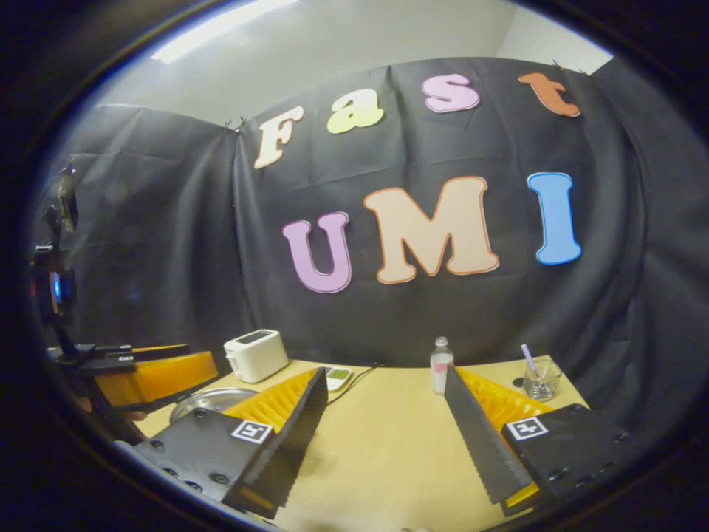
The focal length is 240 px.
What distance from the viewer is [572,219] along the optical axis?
0.47 meters

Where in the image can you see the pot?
(207, 403)

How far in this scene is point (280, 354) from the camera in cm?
80.5

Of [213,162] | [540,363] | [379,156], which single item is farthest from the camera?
[213,162]

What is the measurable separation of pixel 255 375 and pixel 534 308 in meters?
0.94

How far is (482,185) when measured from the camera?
1.877 ft

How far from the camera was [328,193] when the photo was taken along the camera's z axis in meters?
0.78

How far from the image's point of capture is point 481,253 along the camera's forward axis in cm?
60.4

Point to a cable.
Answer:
(352, 383)

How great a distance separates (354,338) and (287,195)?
2.139 feet

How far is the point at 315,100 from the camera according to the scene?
0.76 metres

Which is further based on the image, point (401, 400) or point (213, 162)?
point (213, 162)

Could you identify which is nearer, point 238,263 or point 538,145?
point 538,145

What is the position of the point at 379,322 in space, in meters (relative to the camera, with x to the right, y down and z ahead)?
(0.082, 0.213, 0.767)

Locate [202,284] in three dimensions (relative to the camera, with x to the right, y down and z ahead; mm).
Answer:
(-629, 76, 830)

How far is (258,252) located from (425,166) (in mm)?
735

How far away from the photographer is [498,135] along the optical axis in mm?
518

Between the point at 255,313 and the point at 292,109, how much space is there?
1.05 m

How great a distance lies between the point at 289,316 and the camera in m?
0.92
